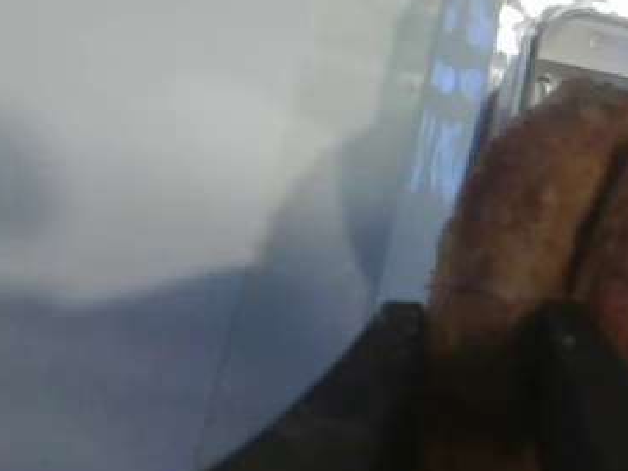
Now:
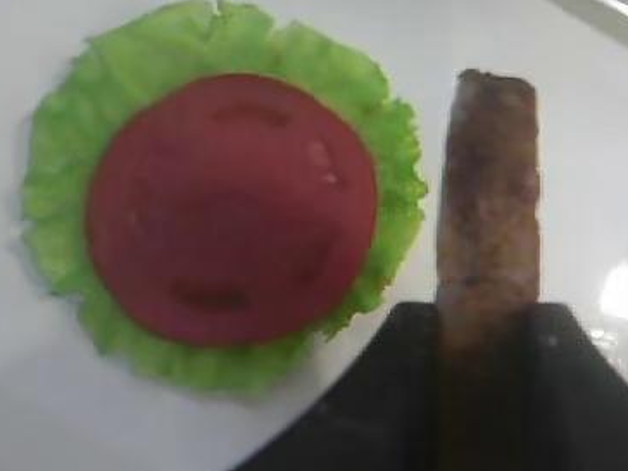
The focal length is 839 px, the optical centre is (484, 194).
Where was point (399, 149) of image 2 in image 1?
out of view
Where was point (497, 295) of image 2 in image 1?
moved
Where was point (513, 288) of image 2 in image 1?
moved
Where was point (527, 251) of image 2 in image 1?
moved
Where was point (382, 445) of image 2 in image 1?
on the gripper
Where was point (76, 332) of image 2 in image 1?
out of view
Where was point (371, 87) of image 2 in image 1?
out of view
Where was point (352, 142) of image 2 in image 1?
out of view
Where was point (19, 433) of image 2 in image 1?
out of view
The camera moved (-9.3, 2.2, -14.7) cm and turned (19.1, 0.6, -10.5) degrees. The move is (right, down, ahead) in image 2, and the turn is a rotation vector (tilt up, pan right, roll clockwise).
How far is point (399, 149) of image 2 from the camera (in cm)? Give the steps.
Match in image 1: out of view, so can't triangulate
Estimated depth ~ 27.8 cm
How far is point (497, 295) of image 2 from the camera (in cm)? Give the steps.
Match in image 1: it moved, so can't triangulate
Estimated depth ~ 11.4 cm
